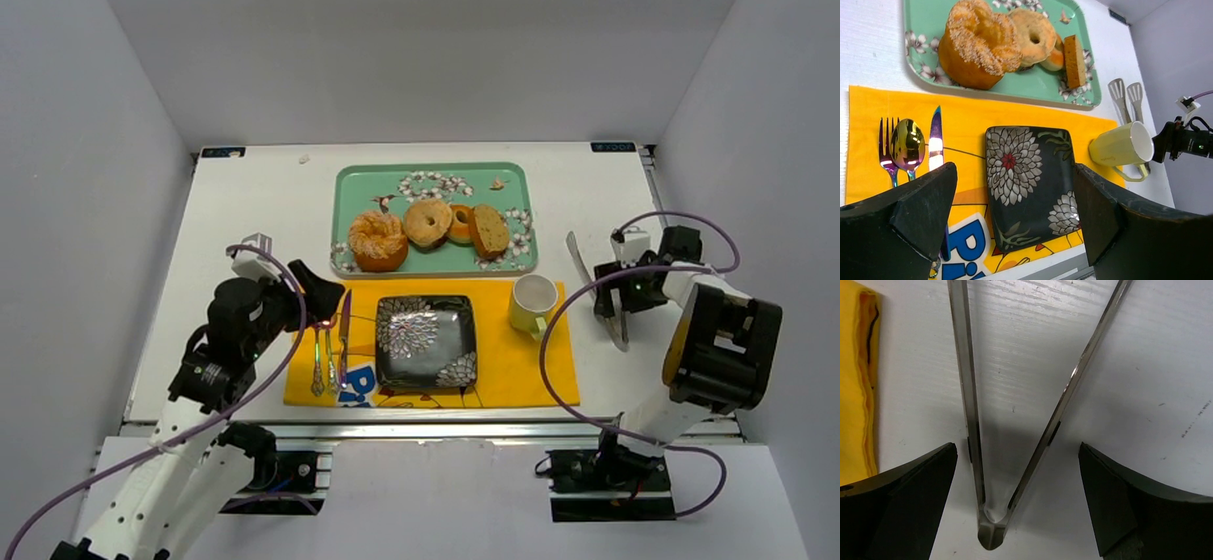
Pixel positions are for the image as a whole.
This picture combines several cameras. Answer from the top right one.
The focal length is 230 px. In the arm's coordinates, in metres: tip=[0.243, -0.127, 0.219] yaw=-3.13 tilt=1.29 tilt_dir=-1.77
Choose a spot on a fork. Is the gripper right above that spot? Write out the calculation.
Fork: pixel (885, 151)
Going straight down, the gripper lands at: (930, 195)
Error right in the image ≈ -0.061 m
Error up in the image ≈ 0.049 m
Image right, in the arm's axes = (cos(yaw), sin(yaw)) = (cos(-3.13), sin(-3.13)) = (-1.000, -0.012)
Image up, in the arm's axes = (-sin(yaw), cos(yaw)) = (0.012, -1.000)
Move = error right * image right + error up * image up = -0.061 * (-1.000, -0.012) + 0.049 * (0.012, -1.000) = (0.062, -0.048) m
Target = tip + move = (0.243, -0.127) + (0.062, -0.048) = (0.305, -0.175) m
Distance to move = sqrt(0.062^2 + (-0.048)^2) = 0.078 m
Lined up (within 0.02 m)? 0.078 >= 0.02, so no
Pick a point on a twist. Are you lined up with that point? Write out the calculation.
Twist: pixel (977, 46)
Going straight down, the gripper lands at: (930, 195)
Error right in the image ≈ 0.017 m
Error up in the image ≈ 0.195 m
Image right, in the arm's axes = (cos(yaw), sin(yaw)) = (cos(-3.13), sin(-3.13)) = (-1.000, -0.012)
Image up, in the arm's axes = (-sin(yaw), cos(yaw)) = (0.012, -1.000)
Move = error right * image right + error up * image up = 0.017 * (-1.000, -0.012) + 0.195 * (0.012, -1.000) = (-0.015, -0.195) m
Target = tip + move = (0.243, -0.127) + (-0.015, -0.195) = (0.228, -0.322) m
Distance to move = sqrt((-0.015)^2 + (-0.195)^2) = 0.196 m
Lined up (within 0.02 m)? 0.196 >= 0.02, so no
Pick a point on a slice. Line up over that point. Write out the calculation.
Slice: pixel (1074, 58)
Going straight down, the gripper lands at: (930, 195)
Error right in the image ≈ 0.234 m
Error up in the image ≈ 0.285 m
Image right, in the arm's axes = (cos(yaw), sin(yaw)) = (cos(-3.13), sin(-3.13)) = (-1.000, -0.012)
Image up, in the arm's axes = (-sin(yaw), cos(yaw)) = (0.012, -1.000)
Move = error right * image right + error up * image up = 0.234 * (-1.000, -0.012) + 0.285 * (0.012, -1.000) = (-0.231, -0.288) m
Target = tip + move = (0.243, -0.127) + (-0.231, -0.288) = (0.012, -0.415) m
Distance to move = sqrt((-0.231)^2 + (-0.288)^2) = 0.369 m
Lined up to begin with (within 0.02 m)? 0.369 >= 0.02, so no
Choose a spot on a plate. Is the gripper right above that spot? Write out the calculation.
Plate: pixel (1026, 175)
Going straight down, the gripper lands at: (930, 195)
Error right in the image ≈ 0.156 m
Error up in the image ≈ 0.043 m
Image right, in the arm's axes = (cos(yaw), sin(yaw)) = (cos(-3.13), sin(-3.13)) = (-1.000, -0.012)
Image up, in the arm's axes = (-sin(yaw), cos(yaw)) = (0.012, -1.000)
Move = error right * image right + error up * image up = 0.156 * (-1.000, -0.012) + 0.043 * (0.012, -1.000) = (-0.155, -0.045) m
Target = tip + move = (0.243, -0.127) + (-0.155, -0.045) = (0.088, -0.172) m
Distance to move = sqrt((-0.155)^2 + (-0.045)^2) = 0.161 m
Lined up (within 0.02 m)? 0.161 >= 0.02, so no
